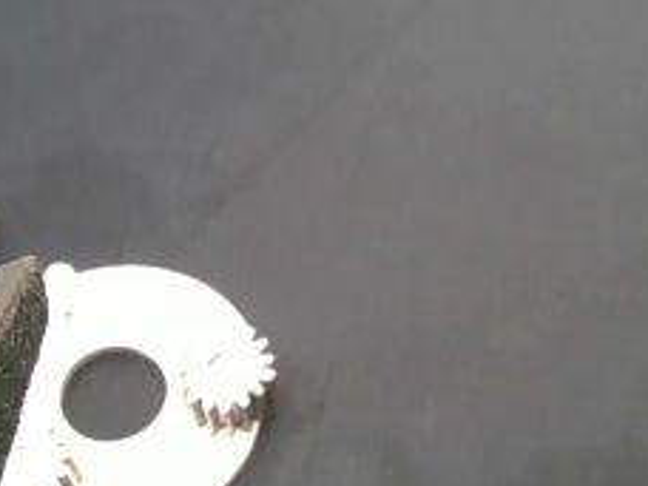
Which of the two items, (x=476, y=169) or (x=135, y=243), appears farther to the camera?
(x=476, y=169)

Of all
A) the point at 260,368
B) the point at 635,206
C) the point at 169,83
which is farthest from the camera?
the point at 169,83

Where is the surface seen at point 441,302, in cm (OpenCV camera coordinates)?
(5.8, 3.0, 45.8)

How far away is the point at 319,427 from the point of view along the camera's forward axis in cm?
41.7

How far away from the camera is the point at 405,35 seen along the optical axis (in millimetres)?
572

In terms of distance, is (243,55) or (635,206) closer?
(635,206)

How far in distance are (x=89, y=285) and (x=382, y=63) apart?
22.3cm

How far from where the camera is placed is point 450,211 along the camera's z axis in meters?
0.492

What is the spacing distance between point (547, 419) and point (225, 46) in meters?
0.294

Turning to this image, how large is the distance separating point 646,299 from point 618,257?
28 mm

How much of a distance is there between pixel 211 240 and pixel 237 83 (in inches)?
4.48

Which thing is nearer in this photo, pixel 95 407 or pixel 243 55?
pixel 95 407

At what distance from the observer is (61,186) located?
1.648 ft

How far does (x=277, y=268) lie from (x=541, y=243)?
5.39 inches

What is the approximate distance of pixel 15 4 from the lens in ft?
1.932

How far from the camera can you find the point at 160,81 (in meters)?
0.548

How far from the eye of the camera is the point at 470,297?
0.460 metres

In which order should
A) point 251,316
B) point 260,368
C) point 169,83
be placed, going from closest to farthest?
point 260,368 < point 251,316 < point 169,83

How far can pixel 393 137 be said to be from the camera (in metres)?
0.523

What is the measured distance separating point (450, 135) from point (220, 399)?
21.6 cm

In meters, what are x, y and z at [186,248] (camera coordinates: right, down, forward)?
(-0.071, 0.004, 0.478)

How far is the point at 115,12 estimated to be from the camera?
584 mm

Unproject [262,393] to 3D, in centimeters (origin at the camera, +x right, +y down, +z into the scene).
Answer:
(-2.7, 6.6, 40.0)
